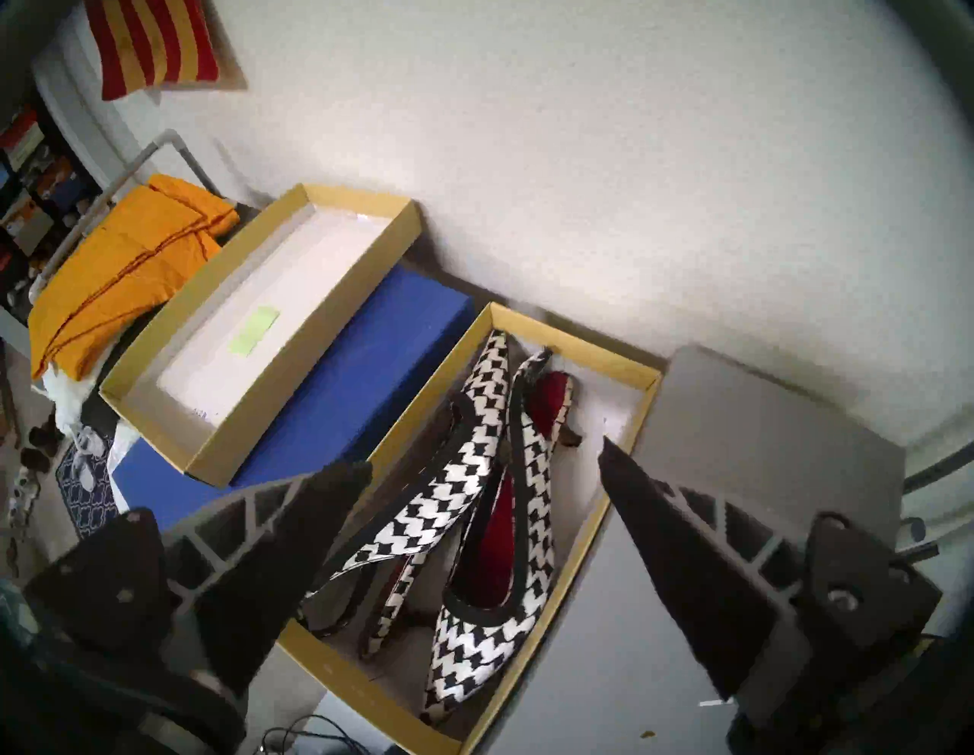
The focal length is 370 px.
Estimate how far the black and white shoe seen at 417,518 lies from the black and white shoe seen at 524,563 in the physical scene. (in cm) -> 7.4
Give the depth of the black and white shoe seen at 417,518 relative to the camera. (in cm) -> 23.9
